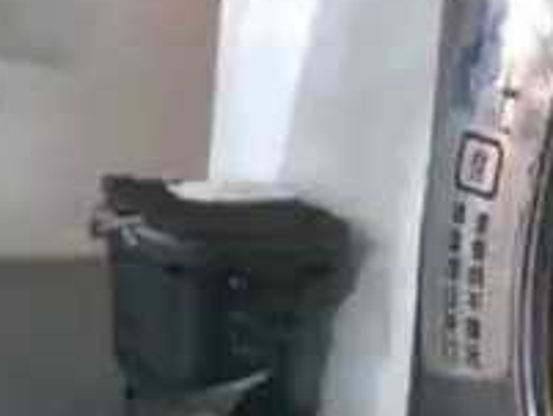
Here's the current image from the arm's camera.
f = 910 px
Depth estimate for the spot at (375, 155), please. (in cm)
164.8 cm
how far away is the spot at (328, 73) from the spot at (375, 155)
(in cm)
21.6 cm
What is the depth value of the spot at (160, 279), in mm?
1626 mm
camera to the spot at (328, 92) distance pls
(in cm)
176.3 cm
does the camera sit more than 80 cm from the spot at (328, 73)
yes
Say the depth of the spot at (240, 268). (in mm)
1579 mm
